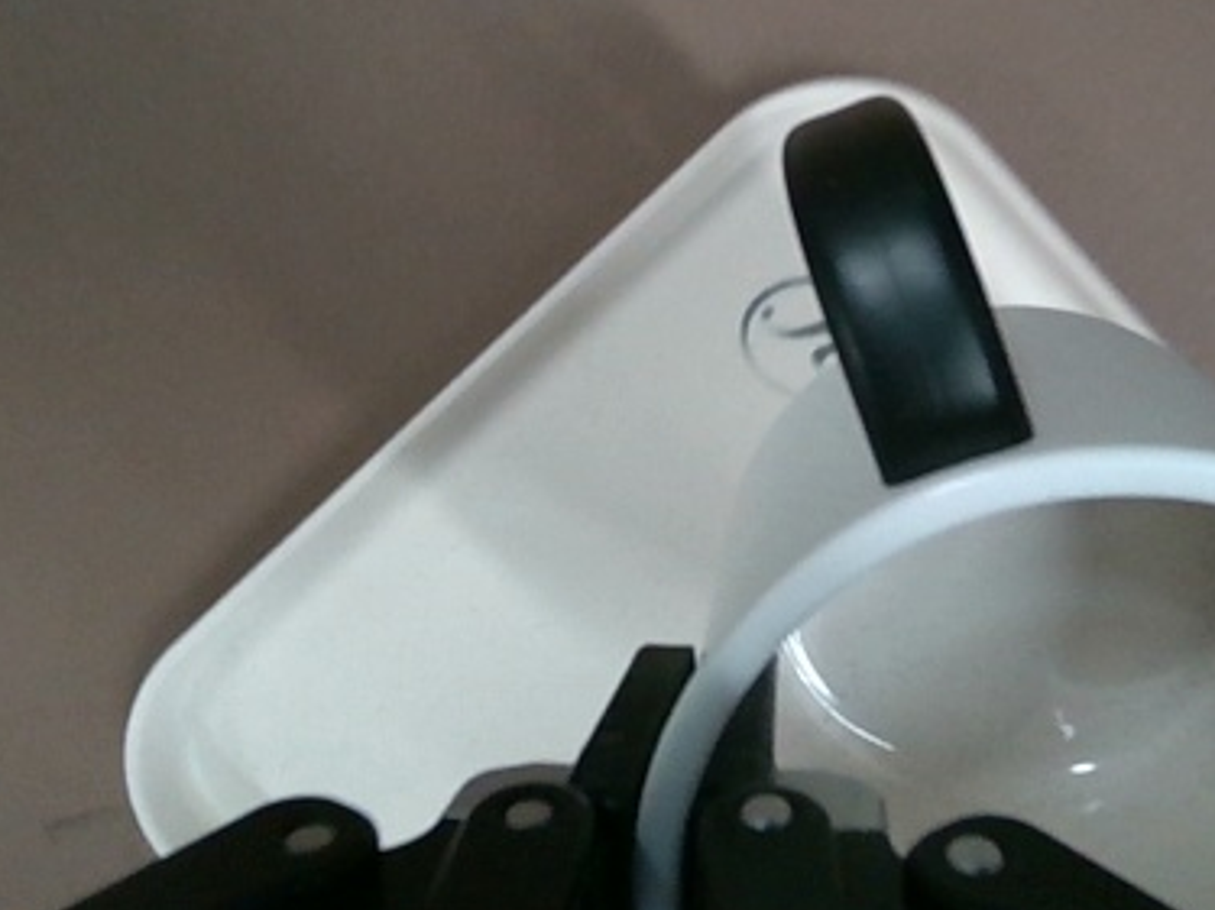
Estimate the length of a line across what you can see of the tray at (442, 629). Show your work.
Real size ≈ 21.9 cm
Edges: (141, 818), (1009, 171)
Apparent size = √((1009 − 141)² + (818 − 171)²) = 1083 px
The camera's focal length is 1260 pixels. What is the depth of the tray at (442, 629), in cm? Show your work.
Distance from the camera = focal length × real size ÷ apparent size = 1260 × 21.9 ÷ 1083 = 25.5 cm
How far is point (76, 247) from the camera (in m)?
0.255
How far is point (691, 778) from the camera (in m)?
0.123
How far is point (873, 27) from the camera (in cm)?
25.3
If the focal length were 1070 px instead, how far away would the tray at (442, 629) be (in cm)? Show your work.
Distance from the camera = focal length × real size ÷ apparent size = 1070 × 21.9 ÷ 1083 = 21.6 cm
